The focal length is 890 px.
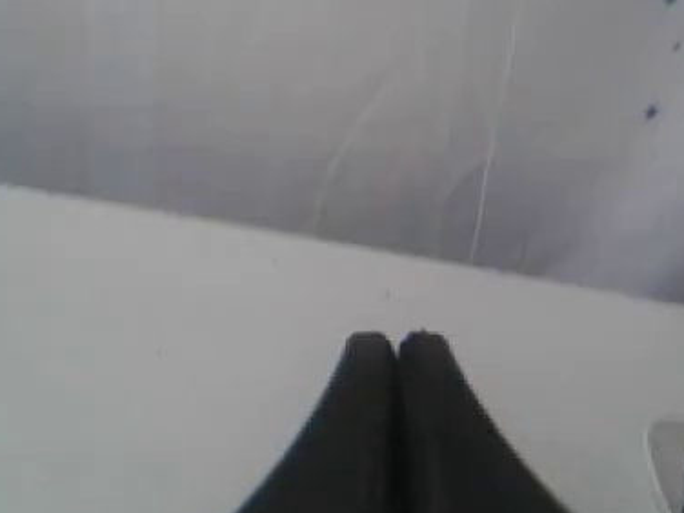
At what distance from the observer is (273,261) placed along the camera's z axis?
67.7 cm

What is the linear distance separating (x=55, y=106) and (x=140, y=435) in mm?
367

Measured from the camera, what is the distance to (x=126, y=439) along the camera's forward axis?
0.480 m

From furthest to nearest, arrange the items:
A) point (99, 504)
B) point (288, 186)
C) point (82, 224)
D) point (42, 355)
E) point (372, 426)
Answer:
1. point (288, 186)
2. point (82, 224)
3. point (42, 355)
4. point (99, 504)
5. point (372, 426)

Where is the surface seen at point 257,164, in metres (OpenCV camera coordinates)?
(-0.072, -0.078, 0.759)

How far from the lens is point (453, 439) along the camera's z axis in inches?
3.53

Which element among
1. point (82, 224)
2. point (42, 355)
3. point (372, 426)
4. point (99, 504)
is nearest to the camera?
point (372, 426)

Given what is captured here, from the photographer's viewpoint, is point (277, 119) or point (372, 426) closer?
point (372, 426)

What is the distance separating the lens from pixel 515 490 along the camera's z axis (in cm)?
8.2

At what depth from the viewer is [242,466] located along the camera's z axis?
1.569ft

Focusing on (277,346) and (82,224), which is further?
(82,224)

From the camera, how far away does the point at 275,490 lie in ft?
0.270

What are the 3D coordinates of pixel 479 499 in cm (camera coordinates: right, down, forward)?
(1.2, 2.1, 8.0)

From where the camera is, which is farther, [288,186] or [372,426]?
[288,186]

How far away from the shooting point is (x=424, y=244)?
788 millimetres

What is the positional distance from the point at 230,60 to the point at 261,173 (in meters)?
0.102

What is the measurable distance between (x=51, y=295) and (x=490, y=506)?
53.7 centimetres

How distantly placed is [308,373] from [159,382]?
8.9 centimetres

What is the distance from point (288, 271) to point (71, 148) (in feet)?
0.775

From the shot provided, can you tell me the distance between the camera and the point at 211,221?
0.790 metres

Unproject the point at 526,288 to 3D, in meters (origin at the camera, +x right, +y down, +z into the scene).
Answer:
(0.148, 0.025, 0.718)

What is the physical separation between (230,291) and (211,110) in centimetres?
18.5

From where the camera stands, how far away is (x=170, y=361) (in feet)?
1.780
